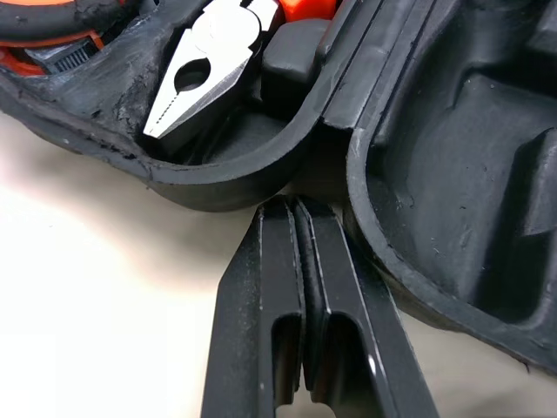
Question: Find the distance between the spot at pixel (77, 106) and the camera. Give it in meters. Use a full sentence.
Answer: The z-distance from the camera to the spot at pixel (77, 106) is 0.086 m.

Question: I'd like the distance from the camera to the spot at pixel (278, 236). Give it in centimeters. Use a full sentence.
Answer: From the lens, the spot at pixel (278, 236) is about 7.0 cm away.

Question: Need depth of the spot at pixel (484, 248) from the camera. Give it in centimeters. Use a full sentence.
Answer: In this image, the depth of the spot at pixel (484, 248) is roughly 8.6 cm.

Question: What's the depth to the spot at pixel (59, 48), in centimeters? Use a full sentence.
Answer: The camera is separated from the spot at pixel (59, 48) by 9.2 cm.

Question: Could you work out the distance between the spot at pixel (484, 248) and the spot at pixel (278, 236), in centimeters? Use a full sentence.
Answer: The 3D distance between the spot at pixel (484, 248) and the spot at pixel (278, 236) comes to 5.5 cm.

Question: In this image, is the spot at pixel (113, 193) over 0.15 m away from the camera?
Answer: no

